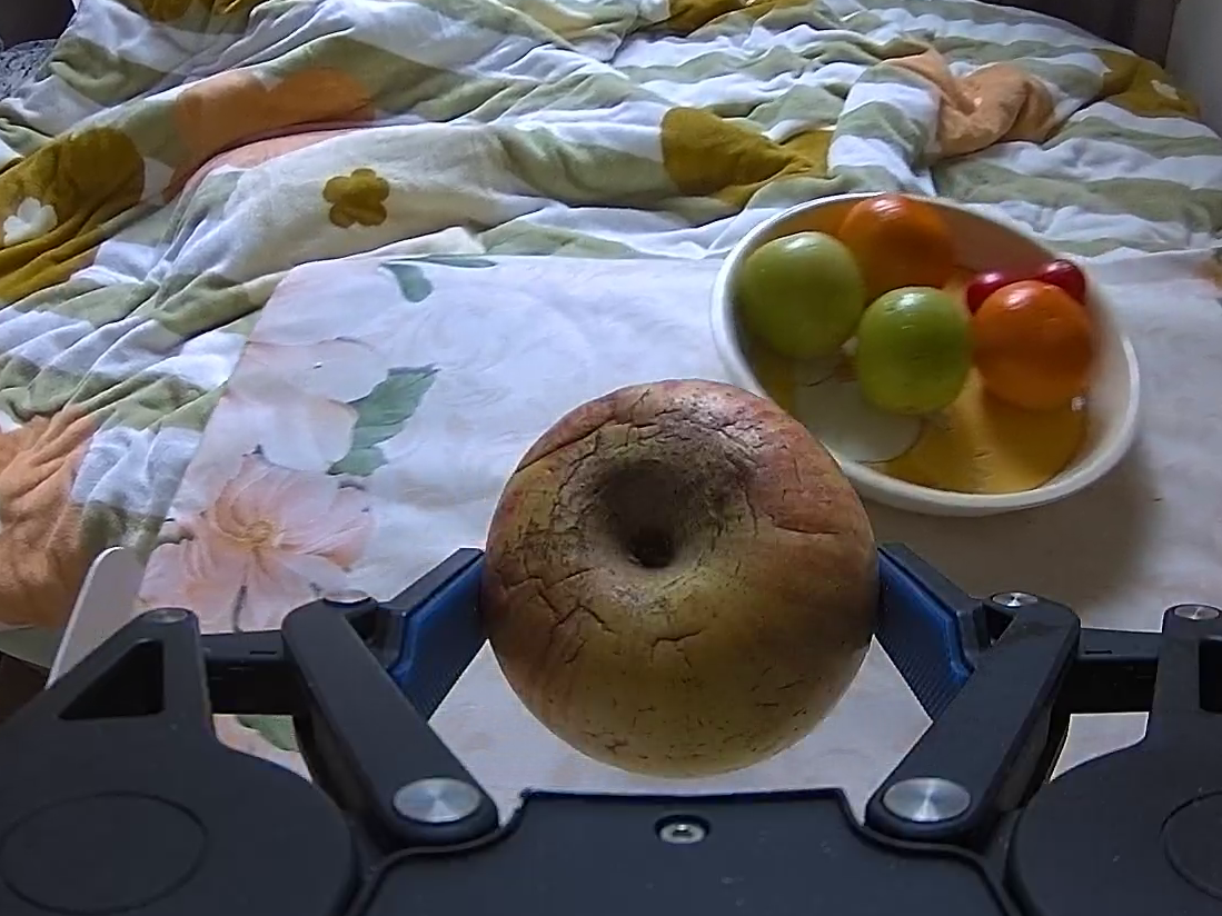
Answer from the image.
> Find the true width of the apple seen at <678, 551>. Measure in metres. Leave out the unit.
0.060
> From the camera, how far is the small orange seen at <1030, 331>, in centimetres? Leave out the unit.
32.9
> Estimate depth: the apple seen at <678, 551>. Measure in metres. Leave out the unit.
0.121
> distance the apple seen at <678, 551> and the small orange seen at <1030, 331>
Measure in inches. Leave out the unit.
10.2
